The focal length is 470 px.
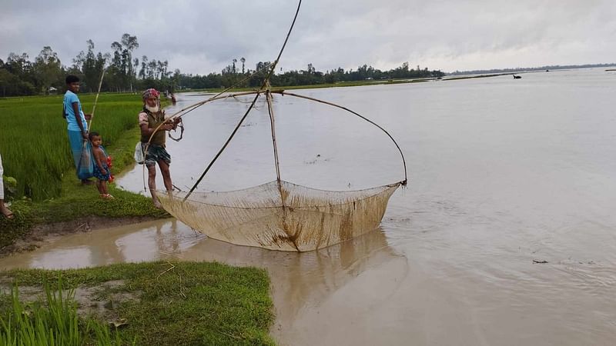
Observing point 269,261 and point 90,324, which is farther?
point 269,261

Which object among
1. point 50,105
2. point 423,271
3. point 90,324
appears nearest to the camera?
point 90,324

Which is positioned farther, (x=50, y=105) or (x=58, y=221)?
(x=50, y=105)

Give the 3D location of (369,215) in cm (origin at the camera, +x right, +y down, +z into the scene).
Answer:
(56, 39, 431)

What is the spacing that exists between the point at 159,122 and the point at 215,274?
193 cm

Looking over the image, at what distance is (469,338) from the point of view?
2785 mm

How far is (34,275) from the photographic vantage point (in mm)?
3244

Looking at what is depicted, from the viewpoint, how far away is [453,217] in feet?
16.7

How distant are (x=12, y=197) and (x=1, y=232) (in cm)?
68

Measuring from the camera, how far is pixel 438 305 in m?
3.19

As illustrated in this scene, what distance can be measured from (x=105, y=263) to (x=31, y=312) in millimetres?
1209

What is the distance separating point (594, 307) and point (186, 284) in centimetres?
268

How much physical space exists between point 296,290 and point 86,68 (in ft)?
161

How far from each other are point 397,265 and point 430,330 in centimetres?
101

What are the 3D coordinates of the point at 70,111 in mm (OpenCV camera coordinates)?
(-2474, -638, 4902)

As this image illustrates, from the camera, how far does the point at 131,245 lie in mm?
4273

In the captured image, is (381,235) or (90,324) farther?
(381,235)

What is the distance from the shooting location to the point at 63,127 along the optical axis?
9211 mm

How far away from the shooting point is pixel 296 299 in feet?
10.6

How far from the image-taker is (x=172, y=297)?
9.52ft

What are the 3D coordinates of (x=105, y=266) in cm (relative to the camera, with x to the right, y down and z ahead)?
(-152, 70, 353)

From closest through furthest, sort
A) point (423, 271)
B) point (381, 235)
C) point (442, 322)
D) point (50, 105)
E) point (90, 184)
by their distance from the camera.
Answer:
point (442, 322) < point (423, 271) < point (381, 235) < point (90, 184) < point (50, 105)

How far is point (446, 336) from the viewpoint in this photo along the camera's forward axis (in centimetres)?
281
